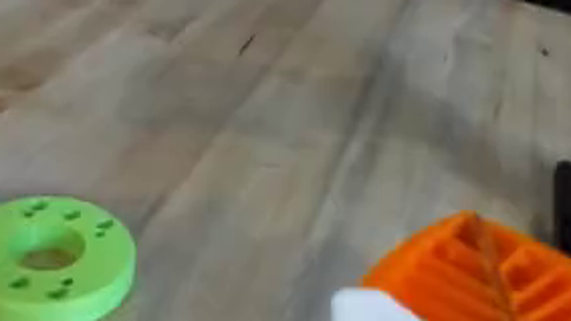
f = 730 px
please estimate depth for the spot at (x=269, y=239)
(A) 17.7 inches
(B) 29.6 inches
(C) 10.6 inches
(A) 17.7 inches
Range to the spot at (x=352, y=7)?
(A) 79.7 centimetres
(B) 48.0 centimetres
(A) 79.7 centimetres
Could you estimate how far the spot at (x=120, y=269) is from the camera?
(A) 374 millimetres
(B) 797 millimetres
(A) 374 millimetres
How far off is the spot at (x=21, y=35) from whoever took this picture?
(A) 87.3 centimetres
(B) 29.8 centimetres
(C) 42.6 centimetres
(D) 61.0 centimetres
(D) 61.0 centimetres
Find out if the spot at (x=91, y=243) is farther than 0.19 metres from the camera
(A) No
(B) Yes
(B) Yes
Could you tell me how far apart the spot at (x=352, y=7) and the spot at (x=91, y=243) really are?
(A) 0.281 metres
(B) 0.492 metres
(B) 0.492 metres
